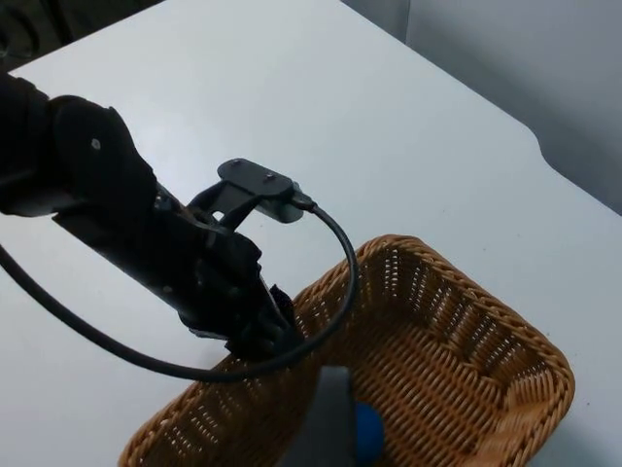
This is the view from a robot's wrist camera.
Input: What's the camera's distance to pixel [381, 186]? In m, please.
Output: 0.629 m
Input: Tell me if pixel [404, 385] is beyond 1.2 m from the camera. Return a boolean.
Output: false
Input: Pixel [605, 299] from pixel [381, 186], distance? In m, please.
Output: 0.239 m
